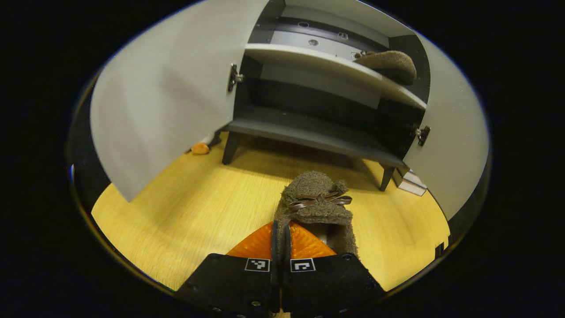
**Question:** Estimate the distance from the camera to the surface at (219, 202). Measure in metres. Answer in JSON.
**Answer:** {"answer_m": 0.251}

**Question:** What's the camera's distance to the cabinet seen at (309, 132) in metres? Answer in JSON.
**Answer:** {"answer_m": 0.331}

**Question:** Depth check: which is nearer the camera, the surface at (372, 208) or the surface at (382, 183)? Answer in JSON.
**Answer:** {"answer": "surface at (372, 208)"}

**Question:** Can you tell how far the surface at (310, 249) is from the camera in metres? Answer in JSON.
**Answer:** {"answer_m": 0.084}

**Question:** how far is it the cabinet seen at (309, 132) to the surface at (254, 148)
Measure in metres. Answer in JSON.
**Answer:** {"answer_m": 0.197}

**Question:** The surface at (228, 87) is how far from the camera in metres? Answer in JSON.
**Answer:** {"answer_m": 0.209}

